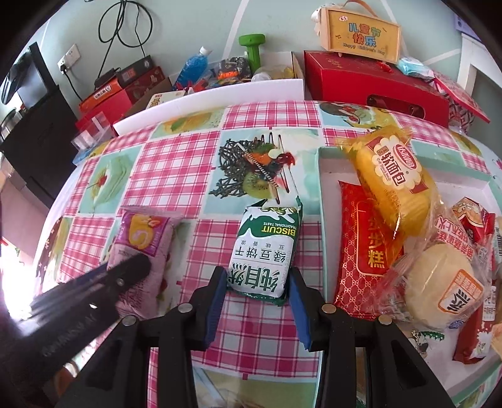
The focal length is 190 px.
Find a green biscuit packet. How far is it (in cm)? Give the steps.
Location: (267, 235)
Edges: (254, 298), (272, 206)
Size in pixels = √((272 - 254)² + (298 - 206)²) = 94 px
True size ≈ 6.2 cm
Depth = focal length × true size / size in pixels = 190 × 6.2 / 94 = 12.5 cm
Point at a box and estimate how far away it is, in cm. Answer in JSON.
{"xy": [335, 78], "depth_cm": 25.2}
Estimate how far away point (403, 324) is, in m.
0.085
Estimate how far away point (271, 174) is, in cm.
18.5
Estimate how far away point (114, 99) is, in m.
0.343
